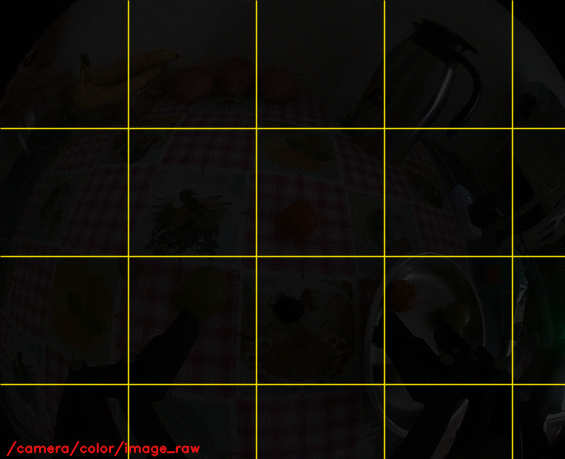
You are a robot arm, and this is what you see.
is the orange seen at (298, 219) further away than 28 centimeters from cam nope
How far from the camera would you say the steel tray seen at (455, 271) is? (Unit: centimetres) Roughly 23.5 centimeters.
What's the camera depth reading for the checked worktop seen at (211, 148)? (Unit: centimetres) 25.4 centimeters or so.
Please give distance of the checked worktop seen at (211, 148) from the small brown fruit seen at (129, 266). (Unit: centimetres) Around 18.1 centimeters.
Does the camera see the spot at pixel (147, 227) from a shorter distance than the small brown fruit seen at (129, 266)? nope
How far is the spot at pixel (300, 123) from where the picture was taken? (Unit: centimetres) That's 31.5 centimeters.
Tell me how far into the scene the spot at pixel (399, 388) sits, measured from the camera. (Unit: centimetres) Around 18.4 centimeters.
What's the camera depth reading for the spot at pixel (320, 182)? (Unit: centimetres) Around 26.9 centimeters.
